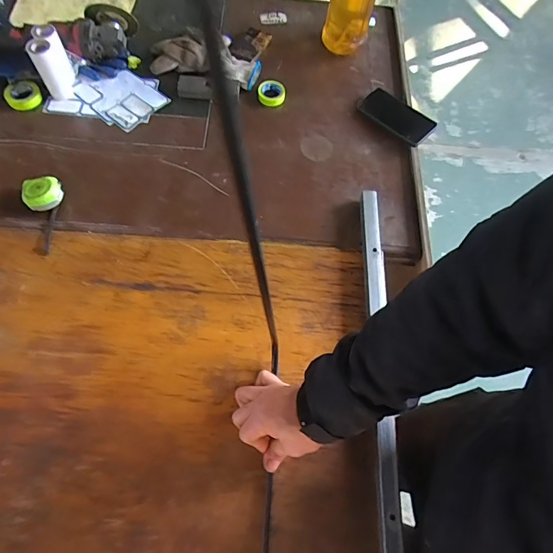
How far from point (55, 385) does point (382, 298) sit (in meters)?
0.516

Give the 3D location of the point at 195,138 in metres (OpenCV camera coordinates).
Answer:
(-0.158, -0.269, 0.780)

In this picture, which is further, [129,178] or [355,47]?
[355,47]

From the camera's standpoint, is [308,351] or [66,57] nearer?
[308,351]

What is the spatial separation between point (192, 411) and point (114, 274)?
0.263 m

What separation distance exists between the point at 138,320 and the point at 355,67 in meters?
0.698

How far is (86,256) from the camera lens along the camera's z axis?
2.218 ft

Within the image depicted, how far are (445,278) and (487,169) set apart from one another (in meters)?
1.640

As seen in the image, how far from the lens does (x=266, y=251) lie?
681mm

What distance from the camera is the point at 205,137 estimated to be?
76.1cm

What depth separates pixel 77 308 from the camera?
0.644 m

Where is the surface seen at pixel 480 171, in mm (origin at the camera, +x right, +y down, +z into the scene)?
(873, -449, 1717)

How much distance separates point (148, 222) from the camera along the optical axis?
2.364ft

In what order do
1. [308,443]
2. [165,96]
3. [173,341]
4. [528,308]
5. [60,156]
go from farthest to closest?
[165,96]
[60,156]
[173,341]
[308,443]
[528,308]

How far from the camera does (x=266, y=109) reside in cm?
82.5

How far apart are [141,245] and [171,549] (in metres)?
0.449

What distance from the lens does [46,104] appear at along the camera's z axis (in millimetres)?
821

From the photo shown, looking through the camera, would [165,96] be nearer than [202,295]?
No

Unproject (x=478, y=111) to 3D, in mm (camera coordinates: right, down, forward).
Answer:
(932, -764, 1852)

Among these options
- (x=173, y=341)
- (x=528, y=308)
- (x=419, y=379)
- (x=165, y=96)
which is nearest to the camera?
(x=528, y=308)

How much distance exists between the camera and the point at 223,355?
2.024ft

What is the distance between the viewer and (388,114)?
818 mm

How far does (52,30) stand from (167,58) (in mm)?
219
